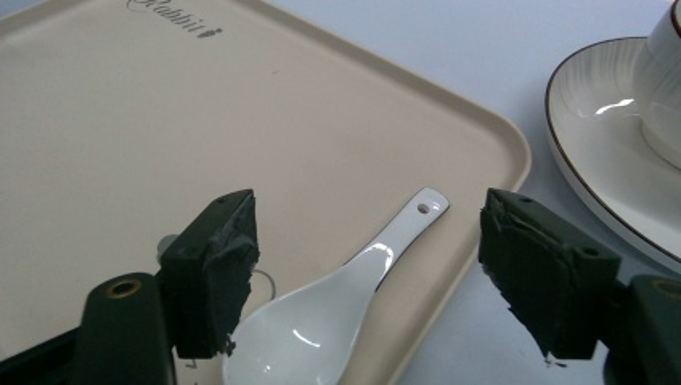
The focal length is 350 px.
How far away from the viewer does the beige tray at (199,121) sit? A rough figure will do. -> Around 9 inches
Estimate the distance that separates the white ceramic spoon at (338,305) and the point at (317,47). A rough figure will do. -> Around 8 inches
Which one is more distant from the lens: the white ceramic spoon at (338,305) or the point at (55,130)? -> The point at (55,130)
How much farther from the camera is the saucer at (593,145) than the point at (538,257)? A rough figure will do. -> Around 5 inches
Are the camera and the point at (317,47) separated by more than 5 inches? -> Yes
From the camera's point of view, which is nearer: the point at (219,286) or the point at (469,132)? -> The point at (219,286)
